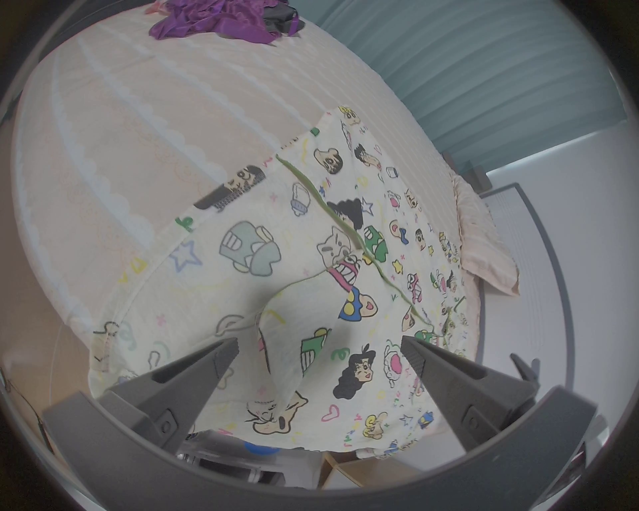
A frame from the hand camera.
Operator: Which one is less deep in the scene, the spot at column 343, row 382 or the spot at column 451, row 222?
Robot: Checking the spot at column 343, row 382 against the spot at column 451, row 222, the one with less depth is the spot at column 343, row 382.
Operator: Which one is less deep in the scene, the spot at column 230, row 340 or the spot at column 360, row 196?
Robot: Checking the spot at column 230, row 340 against the spot at column 360, row 196, the one with less depth is the spot at column 230, row 340.
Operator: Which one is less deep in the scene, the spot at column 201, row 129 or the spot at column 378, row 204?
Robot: Checking the spot at column 201, row 129 against the spot at column 378, row 204, the one with less depth is the spot at column 201, row 129.
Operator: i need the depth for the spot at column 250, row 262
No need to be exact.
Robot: The range from the camera to the spot at column 250, row 262 is 12cm.
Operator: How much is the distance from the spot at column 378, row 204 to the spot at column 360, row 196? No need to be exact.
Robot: The direct distance between the spot at column 378, row 204 and the spot at column 360, row 196 works out to 4cm.
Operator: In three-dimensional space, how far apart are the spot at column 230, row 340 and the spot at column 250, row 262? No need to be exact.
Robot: The estimated distance from the spot at column 250, row 262 to the spot at column 230, row 340 is 6cm.
